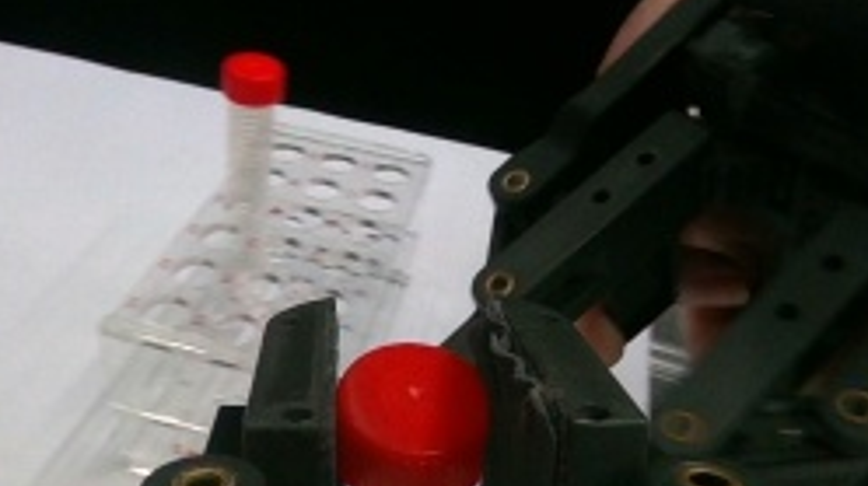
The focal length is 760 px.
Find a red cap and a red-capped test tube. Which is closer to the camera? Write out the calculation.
Red cap: pixel (414, 400), depth ≈ 9.1 cm
Red-capped test tube: pixel (253, 71), depth ≈ 26.7 cm
Compare the depths: 9.1 < 26.7
Closer to the camera: red cap
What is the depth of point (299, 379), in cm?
8.4
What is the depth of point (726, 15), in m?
0.140
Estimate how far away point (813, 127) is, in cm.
12.0
